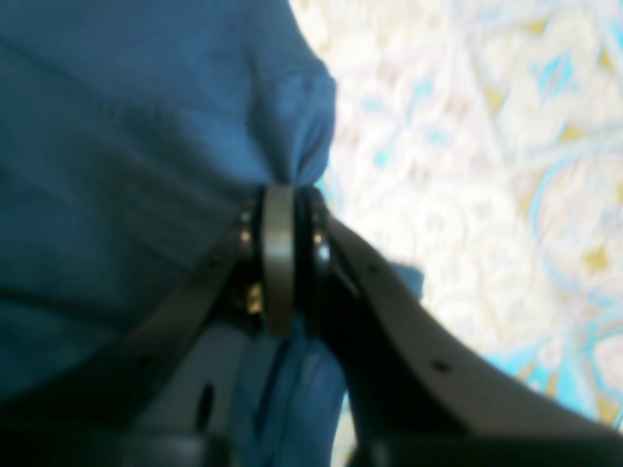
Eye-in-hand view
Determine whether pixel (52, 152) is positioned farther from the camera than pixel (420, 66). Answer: No
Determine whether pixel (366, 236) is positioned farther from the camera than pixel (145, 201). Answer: Yes
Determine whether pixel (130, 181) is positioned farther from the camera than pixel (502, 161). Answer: No
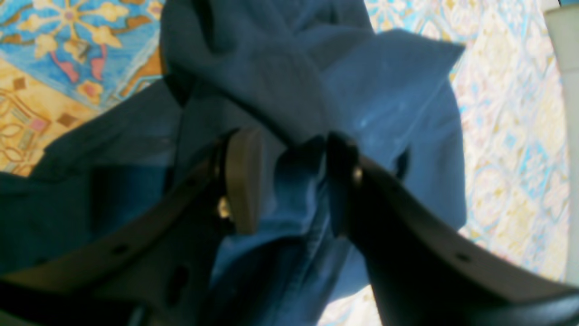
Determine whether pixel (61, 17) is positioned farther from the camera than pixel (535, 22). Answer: No
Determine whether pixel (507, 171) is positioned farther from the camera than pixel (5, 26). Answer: Yes
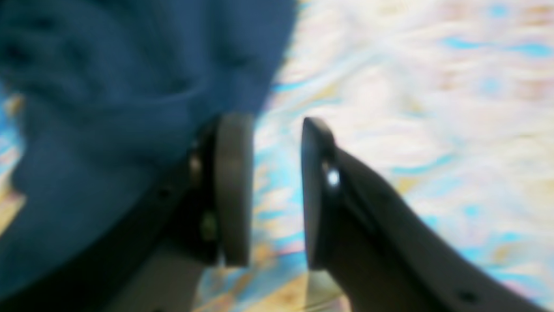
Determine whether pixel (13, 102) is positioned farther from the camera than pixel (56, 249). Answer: Yes
